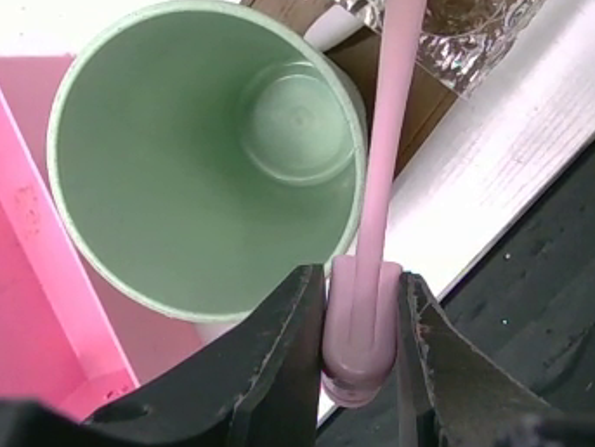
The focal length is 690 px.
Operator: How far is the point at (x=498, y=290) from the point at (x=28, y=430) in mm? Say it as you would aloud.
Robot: Three hundred twenty-one millimetres.
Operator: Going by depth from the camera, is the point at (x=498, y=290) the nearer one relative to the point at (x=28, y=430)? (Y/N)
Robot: N.
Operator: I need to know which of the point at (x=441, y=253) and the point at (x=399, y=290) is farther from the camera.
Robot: The point at (x=441, y=253).
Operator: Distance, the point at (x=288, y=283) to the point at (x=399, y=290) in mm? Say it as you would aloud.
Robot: Twenty-one millimetres.
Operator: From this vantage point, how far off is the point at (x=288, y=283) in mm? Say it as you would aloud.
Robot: One hundred thirty-three millimetres.
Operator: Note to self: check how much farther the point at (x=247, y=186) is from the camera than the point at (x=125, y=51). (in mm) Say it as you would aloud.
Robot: One hundred three millimetres.
